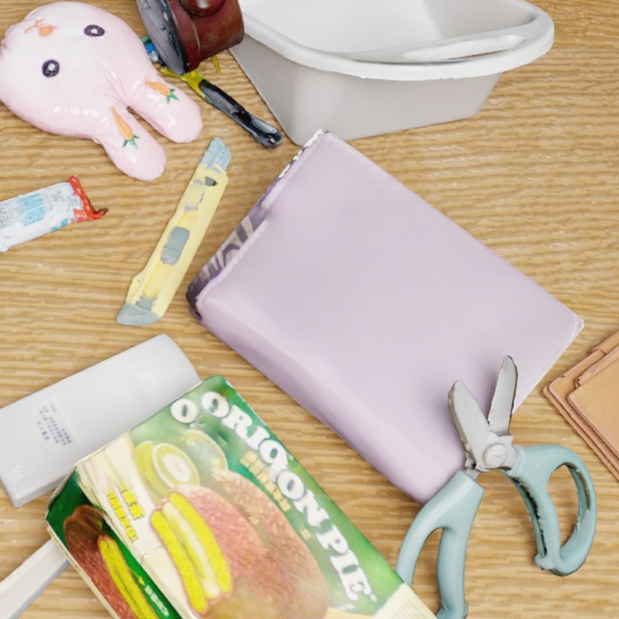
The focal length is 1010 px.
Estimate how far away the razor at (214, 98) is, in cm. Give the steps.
Opposite edges: (144, 44), (282, 144)
Real size across the line of sight ≈ 13.0 cm
Size in the image = √((282 - 144)² + (144 - 44)²) = 170 px
Depth = focal length · real size / size in the image = 1010 · 13.0 / 170 = 77.2 cm
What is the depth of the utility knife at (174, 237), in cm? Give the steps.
Opposite edges: (229, 151), (132, 326)
Real size across the line of sight ≈ 13.9 cm
Size in the image = √((229 - 132)² + (326 - 151)²) = 200 px
Depth = focal length · real size / size in the image = 1010 · 13.9 / 200 = 70.2 cm
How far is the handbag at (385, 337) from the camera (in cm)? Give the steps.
Opposite edges: (266, 189), (523, 403)
Real size across the line of sight ≈ 20.6 cm
Size in the image = √((523 - 266)² + (403 - 189)²) = 334 px
Depth = focal length · real size / size in the image = 1010 · 20.6 / 334 = 62.3 cm
